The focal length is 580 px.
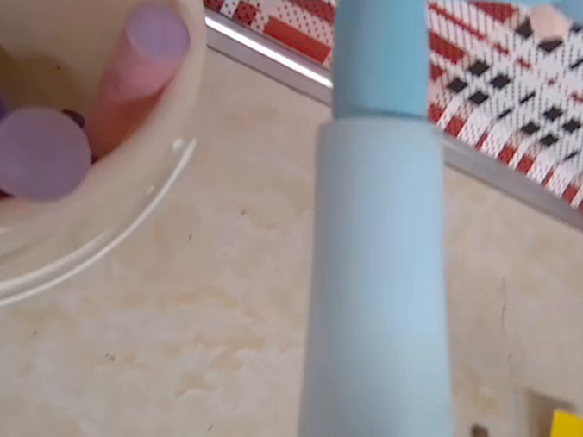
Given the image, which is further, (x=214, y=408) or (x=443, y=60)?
(x=443, y=60)

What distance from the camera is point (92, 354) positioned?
388 mm

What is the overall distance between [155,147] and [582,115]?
0.522 meters

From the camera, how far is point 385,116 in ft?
0.282

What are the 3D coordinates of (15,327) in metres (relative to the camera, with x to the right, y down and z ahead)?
(-0.161, 0.061, 0.376)

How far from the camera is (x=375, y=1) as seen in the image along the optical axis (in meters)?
0.088

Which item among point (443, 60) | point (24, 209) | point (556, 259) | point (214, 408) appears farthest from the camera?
point (556, 259)

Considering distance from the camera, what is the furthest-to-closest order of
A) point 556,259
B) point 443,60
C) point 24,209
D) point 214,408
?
point 556,259 → point 443,60 → point 214,408 → point 24,209

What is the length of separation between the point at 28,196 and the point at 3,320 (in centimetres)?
22.9

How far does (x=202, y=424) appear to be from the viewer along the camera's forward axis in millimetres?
400

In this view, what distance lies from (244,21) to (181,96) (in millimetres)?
333

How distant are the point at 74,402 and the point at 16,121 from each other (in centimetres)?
24.4

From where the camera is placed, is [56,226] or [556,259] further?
[556,259]

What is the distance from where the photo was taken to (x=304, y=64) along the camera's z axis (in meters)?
0.579

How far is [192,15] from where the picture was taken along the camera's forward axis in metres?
0.278

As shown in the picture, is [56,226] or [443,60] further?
[443,60]

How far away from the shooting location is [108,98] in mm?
272

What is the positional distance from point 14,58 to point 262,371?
10.04 inches

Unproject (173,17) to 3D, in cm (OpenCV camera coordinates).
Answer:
(-4.6, -7.7, 24.5)

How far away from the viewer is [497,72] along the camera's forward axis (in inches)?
22.69

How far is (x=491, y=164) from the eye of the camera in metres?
0.655

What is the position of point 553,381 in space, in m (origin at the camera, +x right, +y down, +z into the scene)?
(0.264, 0.153, 0.556)

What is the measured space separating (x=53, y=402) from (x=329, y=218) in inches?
13.13
